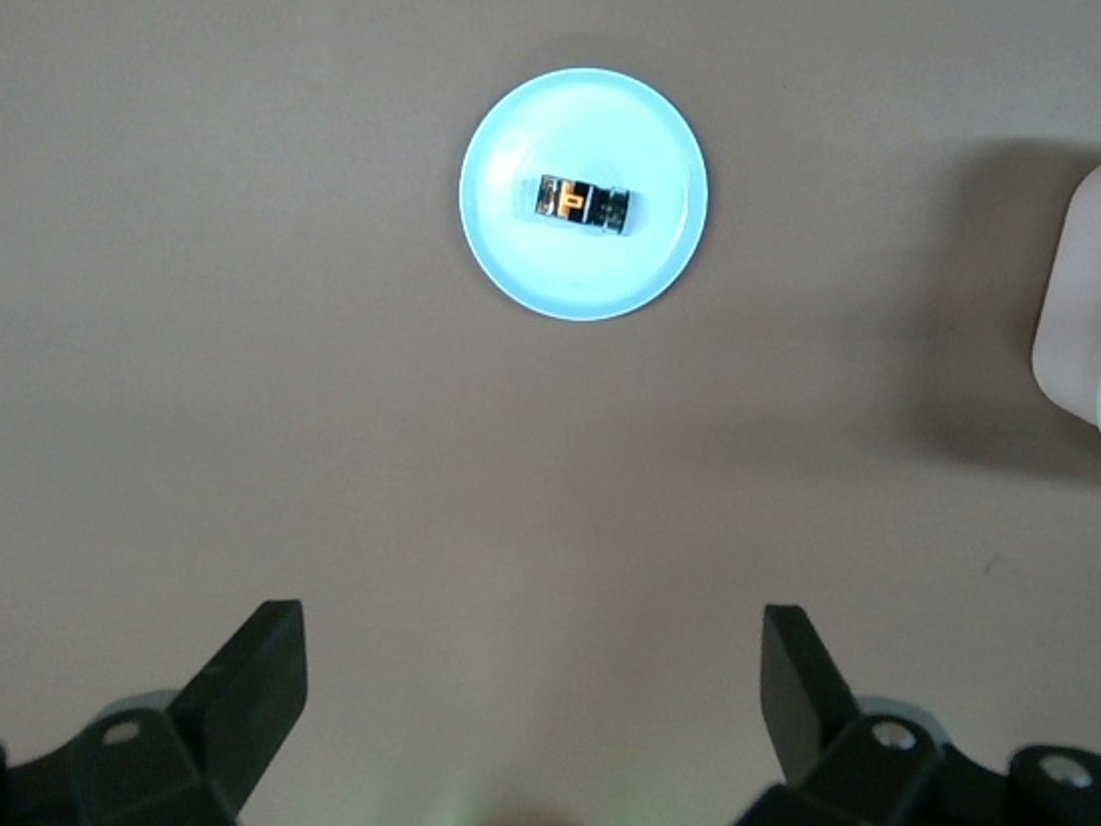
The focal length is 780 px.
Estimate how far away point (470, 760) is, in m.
0.687
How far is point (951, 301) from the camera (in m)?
0.602
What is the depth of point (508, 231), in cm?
60.0
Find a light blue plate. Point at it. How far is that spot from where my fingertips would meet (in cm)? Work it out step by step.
Where the fingertips would meet: at (533, 647), depth ≈ 16.4 cm
Light blue plate: at (590, 125), depth ≈ 58.3 cm
Ahead = object depth - fingertip depth = 58.3 - 16.4 = 41.9 cm
Right of the fingertips ≈ 1.7 cm
Down from the fingertips ≈ -23.4 cm
Straight-line distance = √(ahead² + right² + down²) = √(41.9² + 1.7² + (-23.4)²) = 48.0 cm
